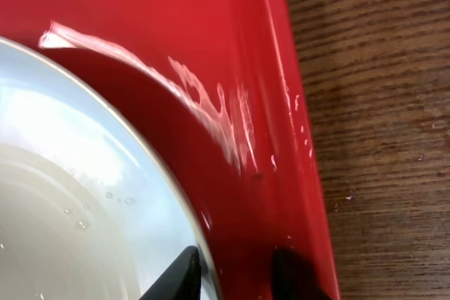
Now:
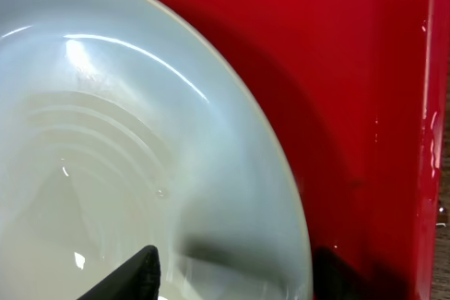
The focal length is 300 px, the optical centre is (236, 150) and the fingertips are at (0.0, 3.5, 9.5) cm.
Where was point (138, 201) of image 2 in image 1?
[63, 237]
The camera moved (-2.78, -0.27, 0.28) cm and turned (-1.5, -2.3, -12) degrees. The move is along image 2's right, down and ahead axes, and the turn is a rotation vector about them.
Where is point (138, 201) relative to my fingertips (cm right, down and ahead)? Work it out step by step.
Match in image 1: (63, 237)
Lens distortion: small
Corrected for the turn = (63, 237) rotated by (1.5, 2.3, 12) degrees = (67, 191)
Shift in x = 67 - 138 = -71 px
Pixels from centre = 67 - 236 = -169 px
Depth = (focal length * move right - pixels from centre * move ahead) / shift = (300 * (-2.78) - (-169) * 0.28) / (-71) = (-834 - (-47.32)) / (-71) = -786.68 / (-71) = 11.1 cm
Right of the camera = (x - centre x) * depth / focal length = (138 - 236) * 11.1 / 300 = -3.6 cm
Down from the camera = (y - centre y) * depth / focal length = (201 - 150) * 11.1 / 300 = 1.9 cm
Offset = (right, down, depth) - fingertips = (-3.6, 1.9, 11.1) - (0.0, 3.5, 9.5) = (-3.6, -1.6, 1.6) cm
Would the fingertips close on that exact spot? no
